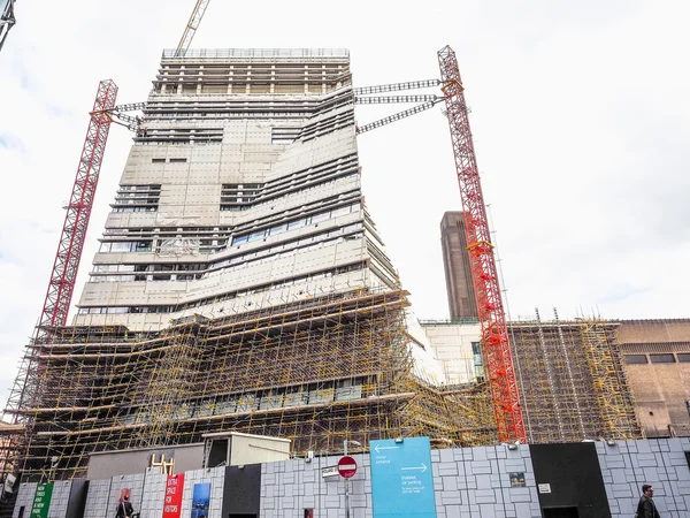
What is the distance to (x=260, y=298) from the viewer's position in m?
43.9

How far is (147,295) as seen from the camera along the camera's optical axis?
50625 millimetres

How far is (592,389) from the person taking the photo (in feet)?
163

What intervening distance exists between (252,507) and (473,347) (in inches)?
1659

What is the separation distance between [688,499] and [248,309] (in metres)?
35.6

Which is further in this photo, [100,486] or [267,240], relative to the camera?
[267,240]

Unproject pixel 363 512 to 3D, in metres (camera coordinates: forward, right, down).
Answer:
(14.71, 0.58, 7.80)

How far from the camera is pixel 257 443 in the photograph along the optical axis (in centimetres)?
2155

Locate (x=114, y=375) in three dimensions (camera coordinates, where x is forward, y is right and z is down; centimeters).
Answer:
(4366, -2106, 1066)

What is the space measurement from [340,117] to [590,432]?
44.5 meters

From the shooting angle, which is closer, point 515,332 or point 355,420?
point 355,420

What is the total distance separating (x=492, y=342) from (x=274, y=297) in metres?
21.1

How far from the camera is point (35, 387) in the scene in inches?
1815

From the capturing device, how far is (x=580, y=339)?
52.3m

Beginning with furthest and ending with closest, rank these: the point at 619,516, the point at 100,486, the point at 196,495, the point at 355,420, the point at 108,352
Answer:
the point at 108,352, the point at 355,420, the point at 100,486, the point at 196,495, the point at 619,516

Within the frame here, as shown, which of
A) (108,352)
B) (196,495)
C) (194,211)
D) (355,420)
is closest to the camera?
(196,495)

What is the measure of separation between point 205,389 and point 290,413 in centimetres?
918

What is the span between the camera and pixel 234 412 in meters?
37.0

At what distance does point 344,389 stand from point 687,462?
23596mm

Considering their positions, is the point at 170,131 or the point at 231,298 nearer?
the point at 231,298

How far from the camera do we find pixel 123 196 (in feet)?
196

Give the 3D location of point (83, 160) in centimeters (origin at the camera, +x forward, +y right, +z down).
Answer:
(6662, -3646, -1370)

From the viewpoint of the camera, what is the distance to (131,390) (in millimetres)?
44031
